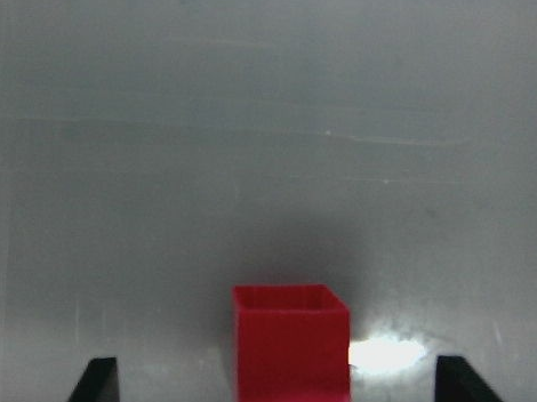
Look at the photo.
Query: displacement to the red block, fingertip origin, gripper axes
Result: right 0.3 cm, up 1.8 cm, back 1.5 cm
